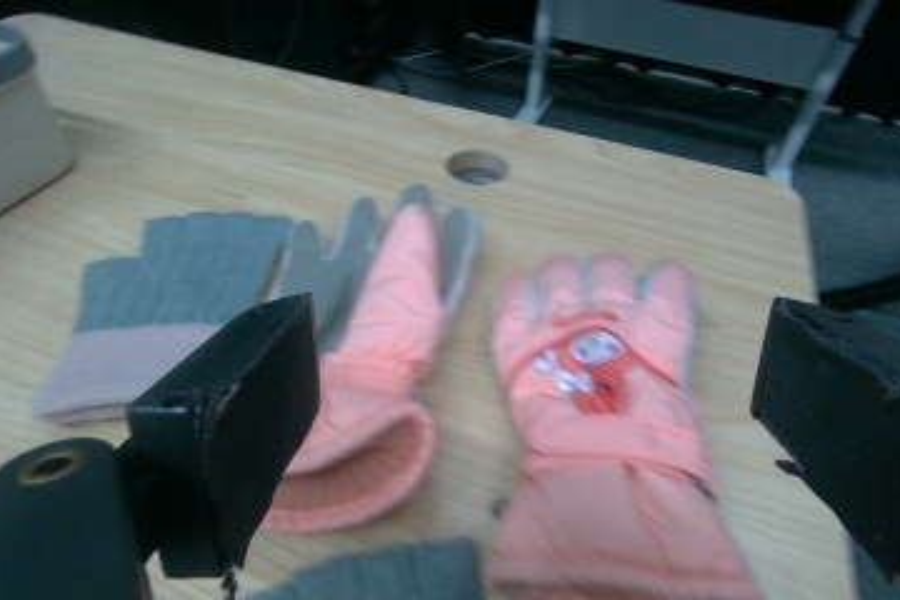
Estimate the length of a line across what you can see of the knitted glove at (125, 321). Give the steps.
True size ≈ 15.4 cm
Opposite edges: (35, 397), (255, 215)
Apparent size = sqrt((255 - 35)^2 + (397 - 215)^2) = 286 px
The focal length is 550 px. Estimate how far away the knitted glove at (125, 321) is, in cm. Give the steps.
Depth = focal length * true size / apparent size = 550 * 15.4 / 286 = 29.6 cm
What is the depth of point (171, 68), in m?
0.515
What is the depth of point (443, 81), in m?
1.858
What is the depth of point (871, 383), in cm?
6.9
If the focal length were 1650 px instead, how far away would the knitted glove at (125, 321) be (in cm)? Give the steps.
Depth = focal length * true size / apparent size = 1650 * 15.4 / 286 = 88.8 cm
